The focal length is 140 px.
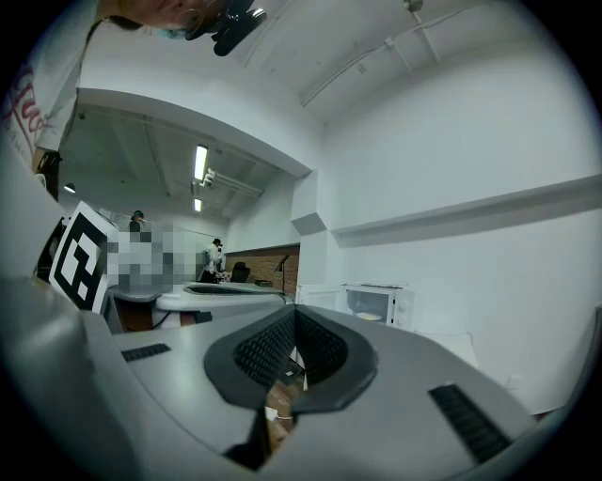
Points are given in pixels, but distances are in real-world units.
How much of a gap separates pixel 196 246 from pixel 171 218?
149.8cm

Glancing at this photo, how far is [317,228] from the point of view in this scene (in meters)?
1.415

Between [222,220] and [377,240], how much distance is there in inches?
233.81

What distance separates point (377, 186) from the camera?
1025 mm

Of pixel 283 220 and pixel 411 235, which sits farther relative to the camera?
pixel 283 220

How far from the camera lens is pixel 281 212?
2298 millimetres

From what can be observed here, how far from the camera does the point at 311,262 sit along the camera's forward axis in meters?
1.409

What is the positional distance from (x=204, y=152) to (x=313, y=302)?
2917mm

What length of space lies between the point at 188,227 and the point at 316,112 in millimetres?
5682

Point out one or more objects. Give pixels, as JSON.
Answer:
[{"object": "food", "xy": [368, 318]}]

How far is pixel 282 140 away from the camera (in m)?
1.250

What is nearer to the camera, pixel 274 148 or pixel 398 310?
pixel 398 310

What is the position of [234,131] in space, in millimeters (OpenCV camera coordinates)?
(-567, -917, 984)

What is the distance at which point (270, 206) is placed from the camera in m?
2.710

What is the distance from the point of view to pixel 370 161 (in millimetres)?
1111

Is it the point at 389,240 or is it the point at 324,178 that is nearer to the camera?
the point at 389,240

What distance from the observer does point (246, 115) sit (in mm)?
1022

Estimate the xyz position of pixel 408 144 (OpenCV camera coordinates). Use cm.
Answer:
(85.3, -74.4, 84.4)
